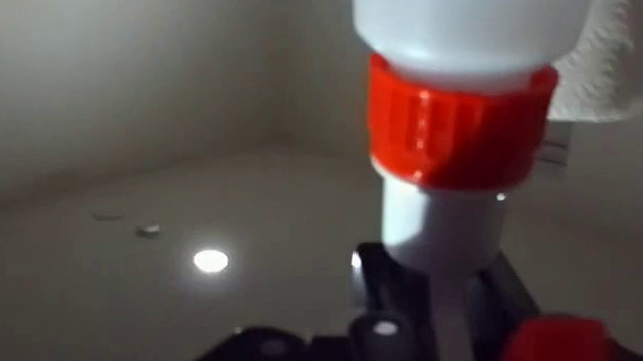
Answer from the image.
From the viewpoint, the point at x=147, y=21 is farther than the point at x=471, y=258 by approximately 12.8 ft.
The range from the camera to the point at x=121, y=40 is 13.0 ft.
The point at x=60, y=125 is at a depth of 12.5 ft.
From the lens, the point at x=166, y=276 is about 10.6 ft away.
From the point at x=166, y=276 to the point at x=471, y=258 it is 10.5 ft.
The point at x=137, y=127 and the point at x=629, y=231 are 9.4 ft apart.
